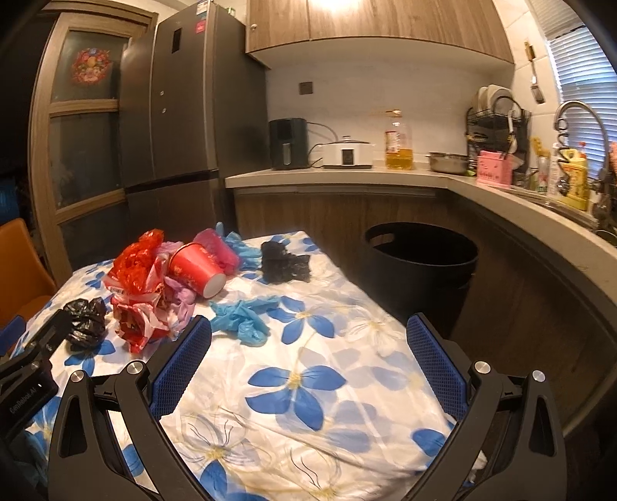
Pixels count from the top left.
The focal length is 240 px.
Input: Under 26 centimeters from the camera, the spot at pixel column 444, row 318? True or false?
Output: false
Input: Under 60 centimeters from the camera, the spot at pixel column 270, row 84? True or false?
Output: false
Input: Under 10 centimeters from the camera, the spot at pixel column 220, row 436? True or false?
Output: false
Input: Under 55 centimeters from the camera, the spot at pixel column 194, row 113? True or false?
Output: false
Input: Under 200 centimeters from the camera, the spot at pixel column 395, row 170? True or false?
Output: true
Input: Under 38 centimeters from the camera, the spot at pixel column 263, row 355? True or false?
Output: true
